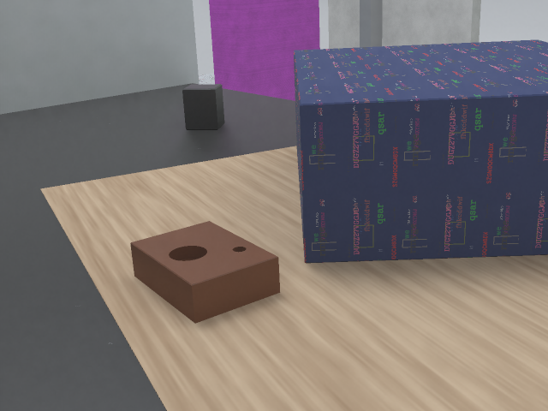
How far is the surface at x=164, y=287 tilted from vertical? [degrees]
0°
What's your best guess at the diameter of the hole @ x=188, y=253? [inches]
0.8 in
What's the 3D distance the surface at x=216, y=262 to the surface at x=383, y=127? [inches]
4.6 in
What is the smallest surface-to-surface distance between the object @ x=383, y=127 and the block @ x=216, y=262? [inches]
1.3 in
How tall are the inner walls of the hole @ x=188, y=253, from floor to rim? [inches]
0.3 in
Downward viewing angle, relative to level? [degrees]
19°
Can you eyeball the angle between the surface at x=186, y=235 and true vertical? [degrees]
90°
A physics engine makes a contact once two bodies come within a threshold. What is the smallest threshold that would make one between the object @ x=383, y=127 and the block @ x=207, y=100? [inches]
5.5 in
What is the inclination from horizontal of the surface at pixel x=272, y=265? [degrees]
90°
